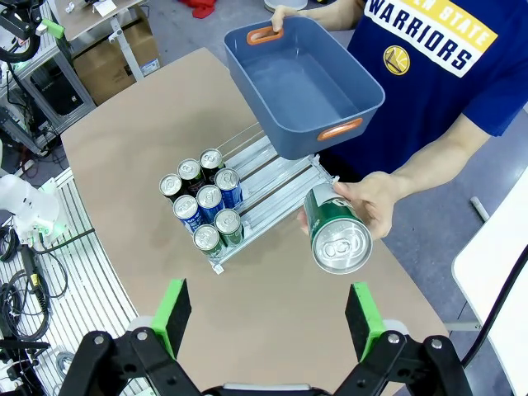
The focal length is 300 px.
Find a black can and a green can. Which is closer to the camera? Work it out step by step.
Black can: at (190, 169), depth ≈ 63.7 cm
Green can: at (228, 223), depth ≈ 57.8 cm
Compare the depths: 57.8 < 63.7
Answer: green can
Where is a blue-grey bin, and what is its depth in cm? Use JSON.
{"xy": [314, 99], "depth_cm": 54.9}
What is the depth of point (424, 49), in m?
0.46
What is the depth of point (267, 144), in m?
0.80
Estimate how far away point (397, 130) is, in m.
0.63
